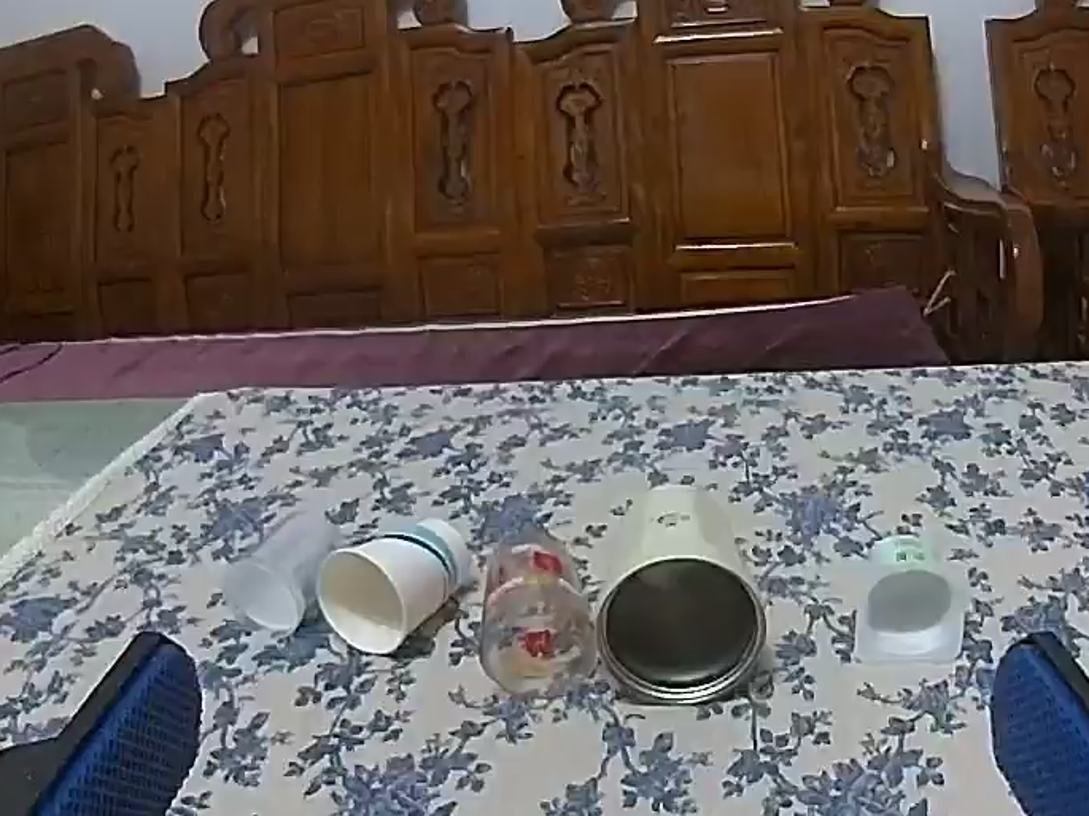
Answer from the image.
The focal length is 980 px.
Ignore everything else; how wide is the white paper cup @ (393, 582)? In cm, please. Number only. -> 6.2
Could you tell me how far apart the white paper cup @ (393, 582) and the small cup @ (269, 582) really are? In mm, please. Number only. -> 103
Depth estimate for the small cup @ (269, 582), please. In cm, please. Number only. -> 60.8
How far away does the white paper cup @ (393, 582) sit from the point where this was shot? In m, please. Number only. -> 0.566
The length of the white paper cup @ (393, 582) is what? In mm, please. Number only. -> 103
